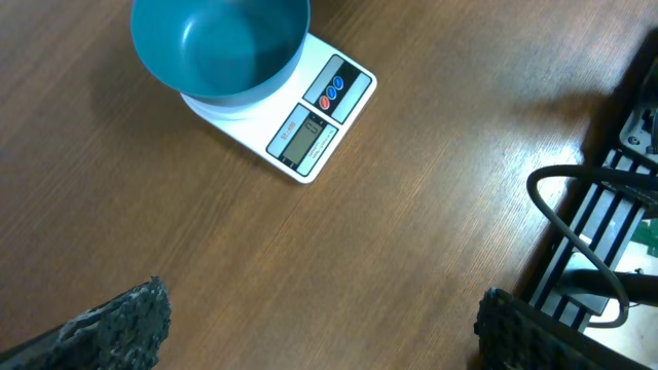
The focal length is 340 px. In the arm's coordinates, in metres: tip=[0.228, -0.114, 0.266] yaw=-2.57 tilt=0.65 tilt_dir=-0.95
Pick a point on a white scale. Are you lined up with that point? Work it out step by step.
White scale: pixel (291, 126)
Where the gripper would land if it went straight down: (338, 265)
Gap right in the picture: about -0.053 m
Gap up in the picture: about 0.153 m
Picture right, in the arm's axes = (cos(yaw), sin(yaw)) = (cos(-2.57), sin(-2.57)) = (-0.841, -0.541)
Picture up, in the arm's axes = (-sin(yaw), cos(yaw)) = (0.541, -0.841)
Move = gap right * picture right + gap up * picture up = -0.053 * (-0.841, -0.541) + 0.153 * (0.541, -0.841) = (0.127, -0.100) m
Goal = tip + move = (0.228, -0.114) + (0.127, -0.100) = (0.355, -0.214) m
Distance to move = sqrt(0.127^2 + (-0.100)^2) = 0.162 m
Lined up (within 0.02 m)? 0.162 >= 0.02, so no
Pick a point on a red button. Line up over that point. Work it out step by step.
Red button: pixel (325, 103)
Where the gripper would land if it went straight down: (338, 265)
Gap right in the picture: about -0.015 m
Gap up in the picture: about 0.182 m
Picture right, in the arm's axes = (cos(yaw), sin(yaw)) = (cos(-2.57), sin(-2.57)) = (-0.841, -0.541)
Picture up, in the arm's axes = (-sin(yaw), cos(yaw)) = (0.541, -0.841)
Move = gap right * picture right + gap up * picture up = -0.015 * (-0.841, -0.541) + 0.182 * (0.541, -0.841) = (0.111, -0.145) m
Goal = tip + move = (0.228, -0.114) + (0.111, -0.145) = (0.339, -0.259) m
Distance to move = sqrt(0.111^2 + (-0.145)^2) = 0.183 m
Lined up before the move (within 0.02 m)? 0.183 >= 0.02, so no
